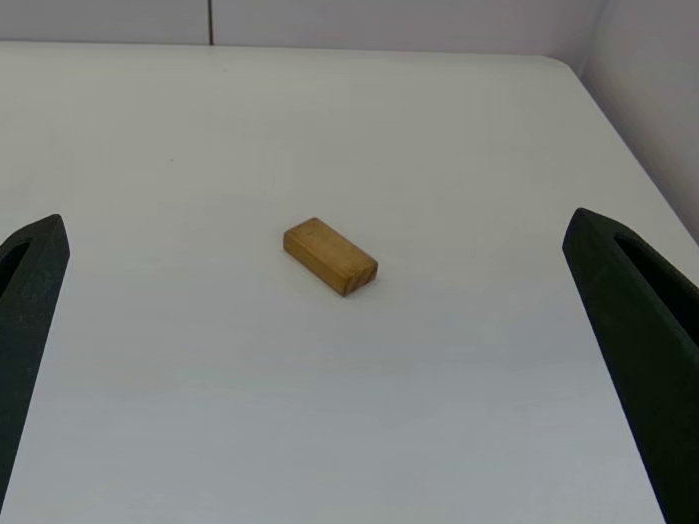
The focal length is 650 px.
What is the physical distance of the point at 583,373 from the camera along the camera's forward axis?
41.1 centimetres

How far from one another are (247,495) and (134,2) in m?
0.545

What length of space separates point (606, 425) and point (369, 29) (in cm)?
48.3

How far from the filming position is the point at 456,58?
2.418ft

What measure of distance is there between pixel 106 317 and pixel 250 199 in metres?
0.159

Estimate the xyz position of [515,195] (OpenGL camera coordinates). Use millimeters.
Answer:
(131, 54, -547)

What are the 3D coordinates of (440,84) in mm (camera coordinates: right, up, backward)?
(91, 184, -687)

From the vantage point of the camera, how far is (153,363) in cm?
37.5

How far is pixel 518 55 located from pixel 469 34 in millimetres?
67

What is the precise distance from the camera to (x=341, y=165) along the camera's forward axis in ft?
1.823

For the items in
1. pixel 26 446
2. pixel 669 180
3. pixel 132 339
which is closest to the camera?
pixel 26 446

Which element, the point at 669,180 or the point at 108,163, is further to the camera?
the point at 669,180

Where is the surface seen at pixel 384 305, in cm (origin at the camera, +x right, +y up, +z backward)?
(2.1, -2.9, -43.5)

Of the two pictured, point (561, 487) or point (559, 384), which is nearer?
point (561, 487)

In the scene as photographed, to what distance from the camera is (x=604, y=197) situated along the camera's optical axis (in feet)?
1.827

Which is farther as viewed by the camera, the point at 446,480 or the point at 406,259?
the point at 406,259

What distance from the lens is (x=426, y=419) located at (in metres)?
0.371

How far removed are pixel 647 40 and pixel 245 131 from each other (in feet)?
1.253

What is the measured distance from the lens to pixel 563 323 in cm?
44.2

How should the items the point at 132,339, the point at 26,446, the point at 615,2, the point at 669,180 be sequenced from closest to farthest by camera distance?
the point at 26,446
the point at 132,339
the point at 669,180
the point at 615,2

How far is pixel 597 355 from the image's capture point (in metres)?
0.424

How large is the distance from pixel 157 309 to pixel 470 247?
0.230m

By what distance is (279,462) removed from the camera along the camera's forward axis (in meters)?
0.338
